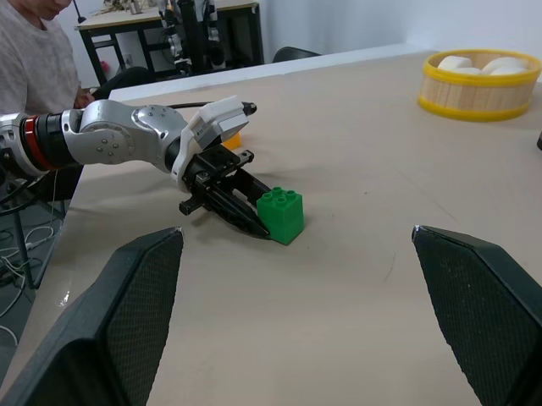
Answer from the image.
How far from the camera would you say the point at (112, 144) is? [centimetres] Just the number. 34
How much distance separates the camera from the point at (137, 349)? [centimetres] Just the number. 7
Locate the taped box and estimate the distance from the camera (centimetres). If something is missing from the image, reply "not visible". not visible
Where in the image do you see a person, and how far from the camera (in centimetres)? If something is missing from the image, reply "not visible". (24, 51), 94 centimeters
